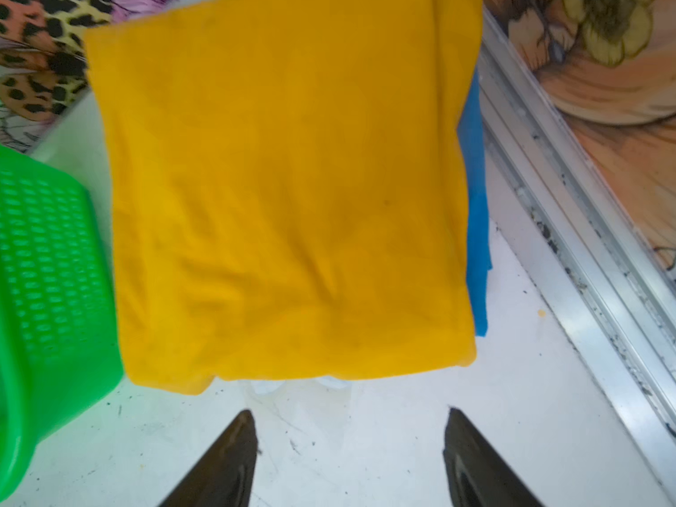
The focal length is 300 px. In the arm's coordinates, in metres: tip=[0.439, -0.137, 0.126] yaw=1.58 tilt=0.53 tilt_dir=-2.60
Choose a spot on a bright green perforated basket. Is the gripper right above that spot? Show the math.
Bright green perforated basket: at (23, 325)
Going straight down, the gripper lands at: (378, 362)
Gap right in the picture ≈ -0.221 m
Gap up in the picture ≈ 0.009 m
Picture right, in the arm's axes = (cos(yaw), sin(yaw)) = (cos(1.58), sin(1.58)) = (-0.009, 1.000)
Picture up, in the arm's axes = (-sin(yaw), cos(yaw)) = (-1.000, -0.009)
Move = gap right * picture right + gap up * picture up = -0.221 * (-0.009, 1.000) + 0.009 * (-1.000, -0.009) = (-0.007, -0.221) m
Target = tip + move = (0.439, -0.137) + (-0.007, -0.221) = (0.432, -0.358) m
Length of the move = sqrt((-0.007)^2 + (-0.221)^2) = 0.221 m
Lined up (within 0.02 m)? 0.221 >= 0.02, so no
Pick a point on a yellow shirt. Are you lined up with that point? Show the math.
Yellow shirt: at (282, 97)
Going straight down, the gripper lands at: (378, 362)
Gap right in the picture ≈ -0.050 m
Gap up in the picture ≈ 0.126 m
Picture right, in the arm's axes = (cos(yaw), sin(yaw)) = (cos(1.58), sin(1.58)) = (-0.009, 1.000)
Picture up, in the arm's axes = (-sin(yaw), cos(yaw)) = (-1.000, -0.009)
Move = gap right * picture right + gap up * picture up = -0.050 * (-0.009, 1.000) + 0.126 * (-1.000, -0.009) = (-0.126, -0.051) m
Target = tip + move = (0.439, -0.137) + (-0.126, -0.051) = (0.313, -0.188) m
Length of the move = sqrt((-0.126)^2 + (-0.051)^2) = 0.136 m
Lined up (within 0.02 m)? 0.136 >= 0.02, so no
